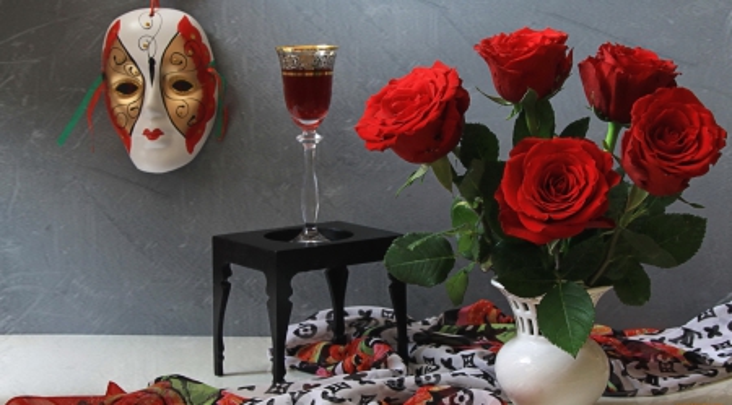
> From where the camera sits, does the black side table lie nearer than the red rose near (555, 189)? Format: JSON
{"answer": false}
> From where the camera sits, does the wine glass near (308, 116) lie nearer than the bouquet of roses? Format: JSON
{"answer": false}
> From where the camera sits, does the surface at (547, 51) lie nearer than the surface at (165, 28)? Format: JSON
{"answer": true}
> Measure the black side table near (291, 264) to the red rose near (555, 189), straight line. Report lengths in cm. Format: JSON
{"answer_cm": 35}
